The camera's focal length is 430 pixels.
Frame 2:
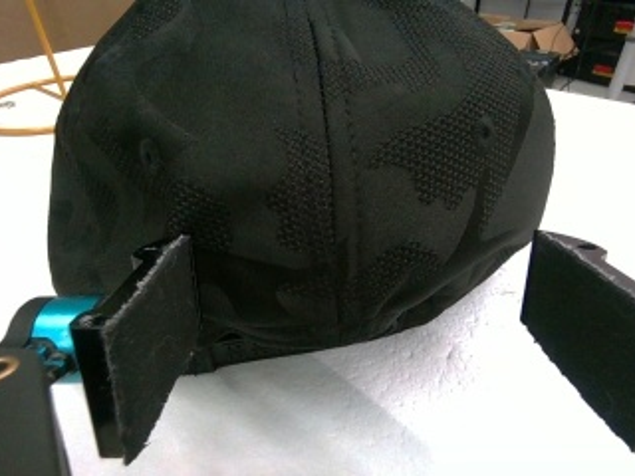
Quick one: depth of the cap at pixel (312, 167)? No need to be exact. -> around 9 centimetres
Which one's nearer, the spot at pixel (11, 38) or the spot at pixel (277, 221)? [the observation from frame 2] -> the spot at pixel (277, 221)
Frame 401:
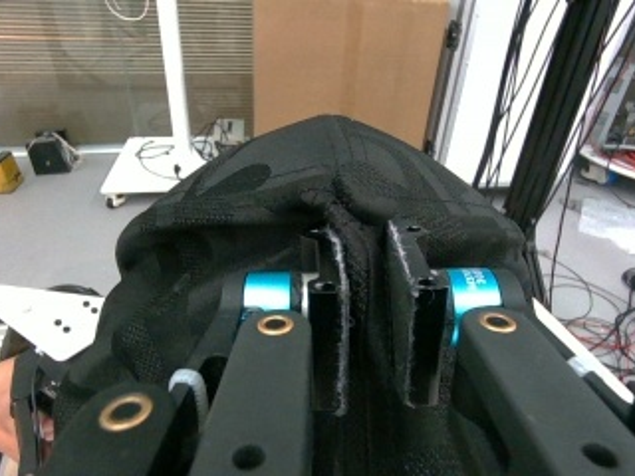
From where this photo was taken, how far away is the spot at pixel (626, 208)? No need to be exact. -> around 218 centimetres
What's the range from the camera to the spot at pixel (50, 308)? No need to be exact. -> around 26 centimetres
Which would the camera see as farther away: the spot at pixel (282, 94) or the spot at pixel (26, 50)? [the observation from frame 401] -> the spot at pixel (26, 50)
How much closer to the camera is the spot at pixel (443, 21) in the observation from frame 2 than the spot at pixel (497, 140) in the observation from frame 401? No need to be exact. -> 108 centimetres
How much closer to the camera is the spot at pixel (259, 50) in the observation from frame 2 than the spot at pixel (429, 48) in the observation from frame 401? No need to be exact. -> 160 centimetres
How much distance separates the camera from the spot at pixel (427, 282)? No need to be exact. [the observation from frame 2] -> around 11 centimetres
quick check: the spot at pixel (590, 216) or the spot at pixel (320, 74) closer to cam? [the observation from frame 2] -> the spot at pixel (320, 74)
